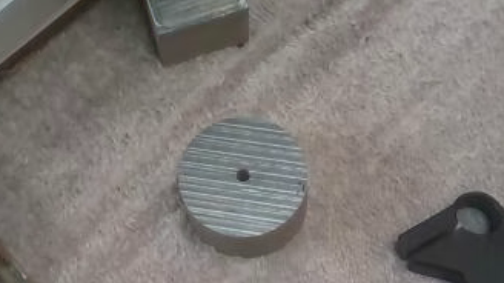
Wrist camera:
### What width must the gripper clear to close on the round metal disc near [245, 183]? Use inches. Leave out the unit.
1.9

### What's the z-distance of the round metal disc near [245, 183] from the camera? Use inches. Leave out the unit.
14.0

